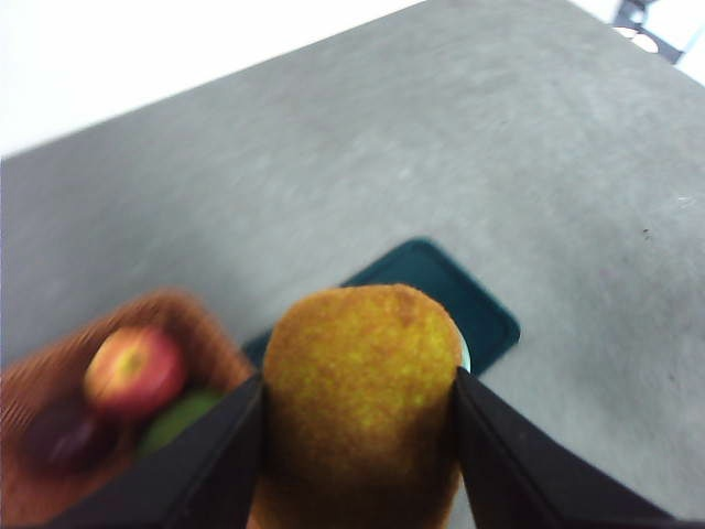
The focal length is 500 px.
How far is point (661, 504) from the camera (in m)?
0.455
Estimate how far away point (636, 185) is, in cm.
68.0
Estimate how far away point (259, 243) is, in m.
0.557
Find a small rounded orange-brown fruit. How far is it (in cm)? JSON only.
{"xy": [364, 358], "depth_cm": 10.5}
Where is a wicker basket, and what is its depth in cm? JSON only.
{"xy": [47, 375], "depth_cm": 39.6}
